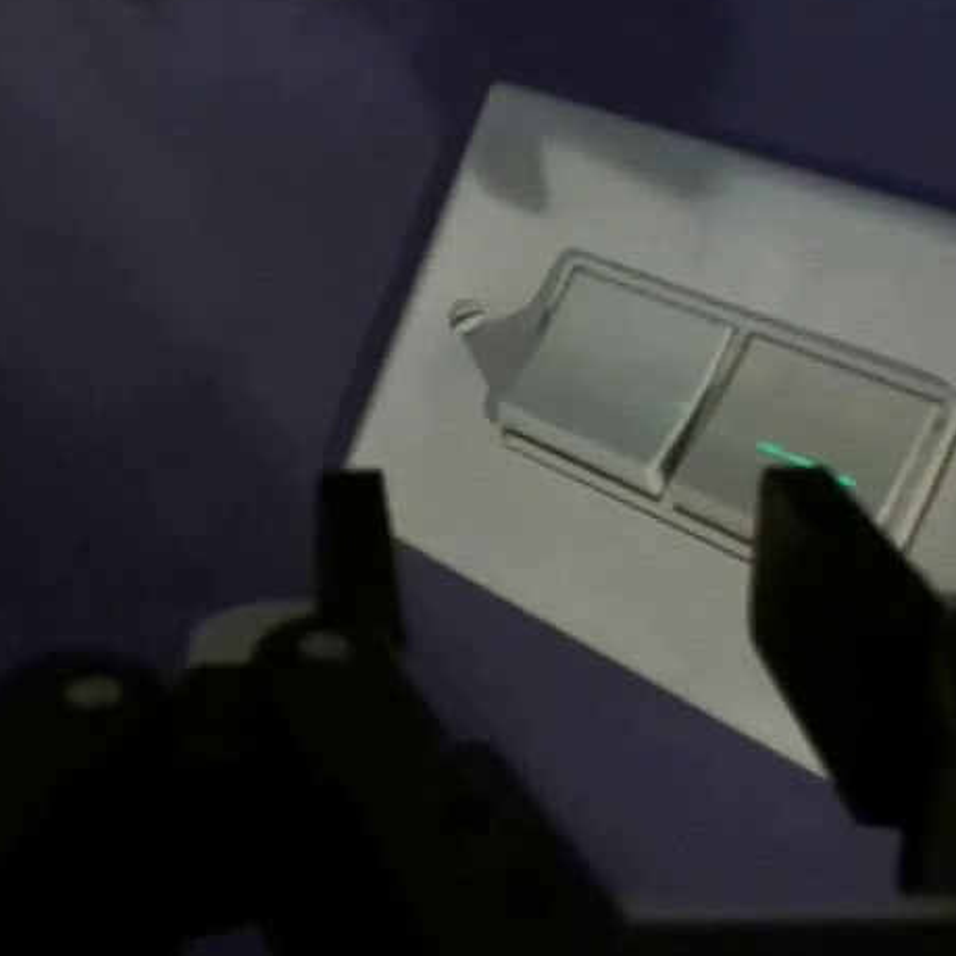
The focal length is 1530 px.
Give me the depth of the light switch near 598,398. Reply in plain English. About 24 centimeters from the camera.
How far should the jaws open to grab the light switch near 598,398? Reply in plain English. It measures about 3 centimeters.
